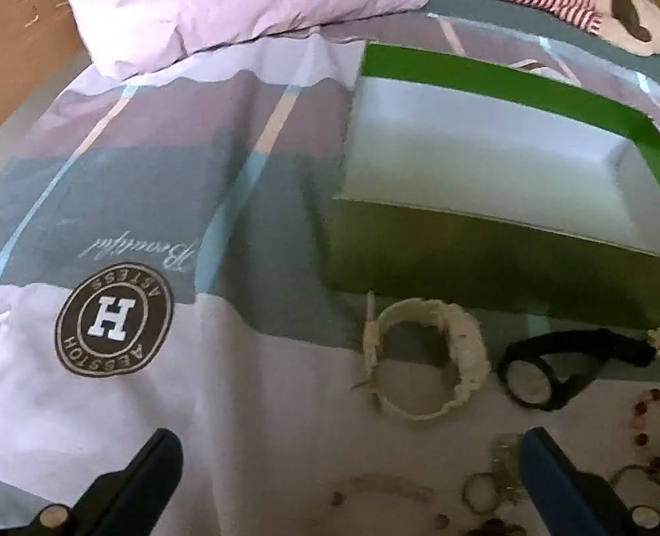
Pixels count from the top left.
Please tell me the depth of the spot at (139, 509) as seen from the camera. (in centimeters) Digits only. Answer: 7.8
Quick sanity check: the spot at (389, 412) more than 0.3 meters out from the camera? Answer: No.
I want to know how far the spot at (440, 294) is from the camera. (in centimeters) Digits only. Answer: 22.1
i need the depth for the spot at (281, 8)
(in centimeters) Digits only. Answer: 44.5
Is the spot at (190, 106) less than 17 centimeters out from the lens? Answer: No.
